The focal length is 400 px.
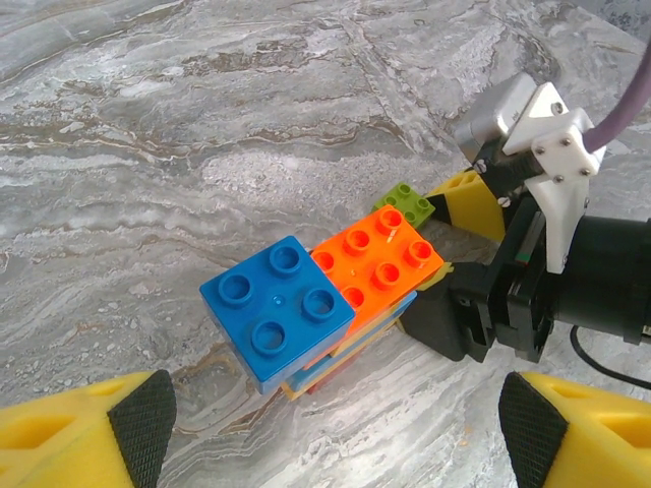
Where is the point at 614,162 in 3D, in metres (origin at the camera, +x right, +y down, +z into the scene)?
(0.260, -0.075, 0.361)

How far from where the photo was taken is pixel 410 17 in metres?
0.433

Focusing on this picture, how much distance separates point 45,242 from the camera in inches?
9.32

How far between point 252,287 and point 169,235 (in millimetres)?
168

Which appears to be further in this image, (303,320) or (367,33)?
(367,33)

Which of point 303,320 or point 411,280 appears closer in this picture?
point 303,320

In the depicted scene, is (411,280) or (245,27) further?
(245,27)

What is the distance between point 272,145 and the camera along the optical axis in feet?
1.001

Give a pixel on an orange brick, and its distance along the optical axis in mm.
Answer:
(378, 262), 143 mm

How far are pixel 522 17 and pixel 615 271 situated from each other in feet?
1.400

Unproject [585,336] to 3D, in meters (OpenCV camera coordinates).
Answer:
(0.169, 0.061, 0.262)

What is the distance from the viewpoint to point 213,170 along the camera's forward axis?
0.933 feet

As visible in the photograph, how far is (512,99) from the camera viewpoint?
160 millimetres

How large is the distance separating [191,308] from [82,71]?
22.6cm

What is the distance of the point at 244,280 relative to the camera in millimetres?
108

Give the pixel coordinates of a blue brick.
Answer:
[277,310]

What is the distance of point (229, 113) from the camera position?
316 mm

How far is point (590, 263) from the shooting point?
0.179 metres

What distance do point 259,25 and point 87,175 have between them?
8.78 inches
